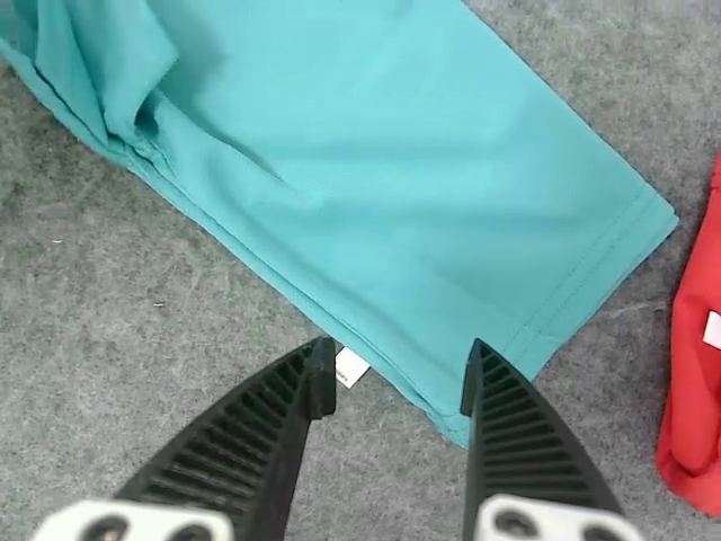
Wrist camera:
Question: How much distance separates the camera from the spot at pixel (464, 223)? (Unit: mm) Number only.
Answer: 225

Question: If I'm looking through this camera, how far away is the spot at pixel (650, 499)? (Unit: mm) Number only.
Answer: 247

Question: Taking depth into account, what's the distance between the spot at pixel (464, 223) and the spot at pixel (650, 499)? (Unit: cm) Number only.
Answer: 16.4

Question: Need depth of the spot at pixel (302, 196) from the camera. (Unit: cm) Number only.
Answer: 21.0

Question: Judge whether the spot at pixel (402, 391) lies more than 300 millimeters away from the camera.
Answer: No

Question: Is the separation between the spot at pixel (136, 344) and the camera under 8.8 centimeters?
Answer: No

